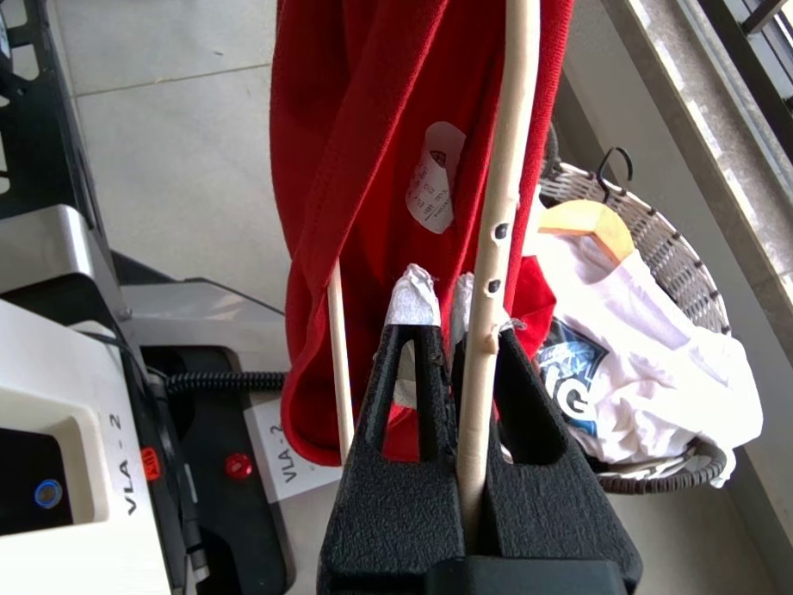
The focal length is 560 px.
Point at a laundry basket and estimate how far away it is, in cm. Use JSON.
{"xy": [690, 470], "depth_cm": 52.4}
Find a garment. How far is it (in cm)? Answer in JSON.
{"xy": [647, 377], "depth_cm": 57.1}
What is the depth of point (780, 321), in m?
0.725
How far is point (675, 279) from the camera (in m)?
0.655
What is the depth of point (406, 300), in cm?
10.7
